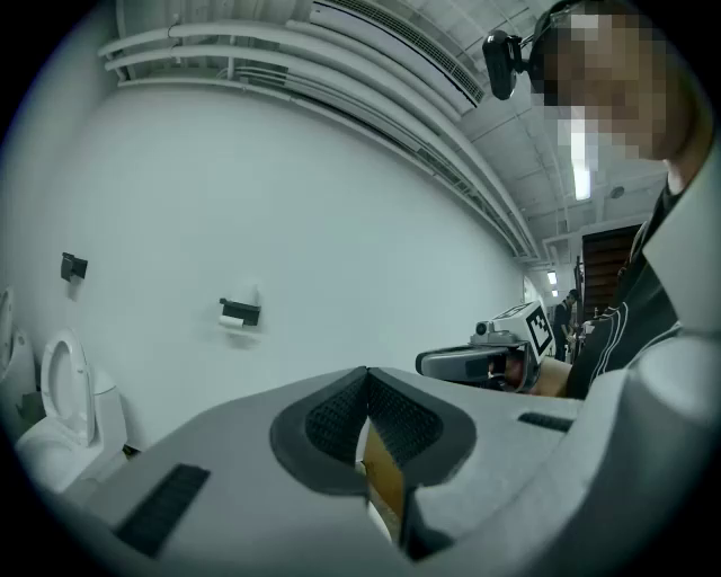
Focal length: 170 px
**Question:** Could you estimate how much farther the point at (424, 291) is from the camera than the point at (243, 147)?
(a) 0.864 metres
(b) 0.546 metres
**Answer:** b

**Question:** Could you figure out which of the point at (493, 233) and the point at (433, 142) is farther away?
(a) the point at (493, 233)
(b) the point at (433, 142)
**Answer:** a

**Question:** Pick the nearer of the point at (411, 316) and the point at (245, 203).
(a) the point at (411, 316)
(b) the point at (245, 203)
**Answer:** b

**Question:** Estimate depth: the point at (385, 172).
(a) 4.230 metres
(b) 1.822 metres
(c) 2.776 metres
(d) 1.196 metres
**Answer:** d

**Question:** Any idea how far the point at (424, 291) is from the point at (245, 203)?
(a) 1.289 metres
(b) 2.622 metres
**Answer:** a

